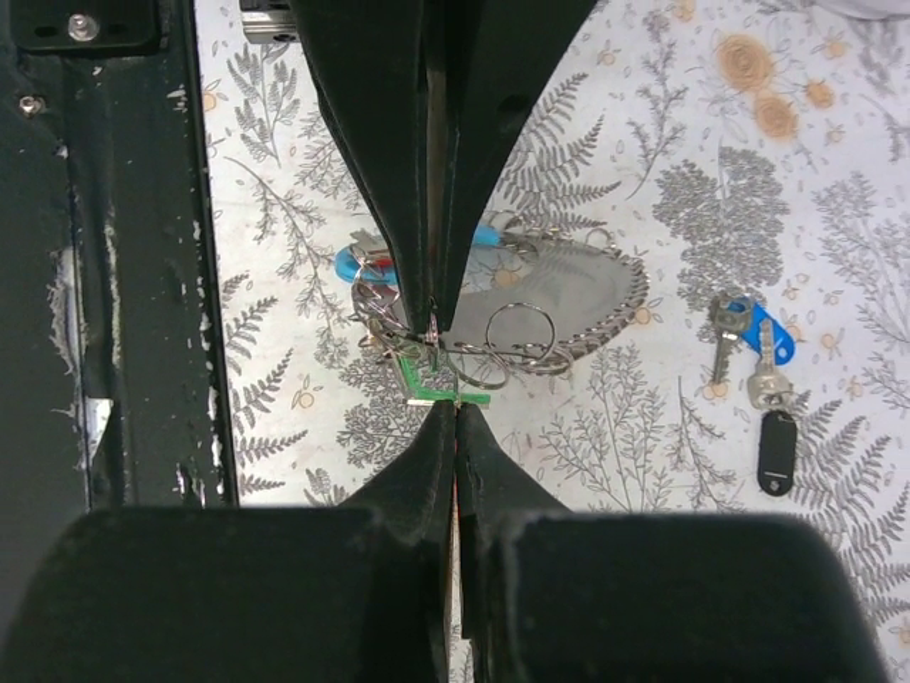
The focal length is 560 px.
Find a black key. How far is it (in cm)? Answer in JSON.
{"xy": [778, 426], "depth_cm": 31.6}
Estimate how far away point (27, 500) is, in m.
0.26
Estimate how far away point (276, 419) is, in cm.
28.3
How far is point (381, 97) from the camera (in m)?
0.10
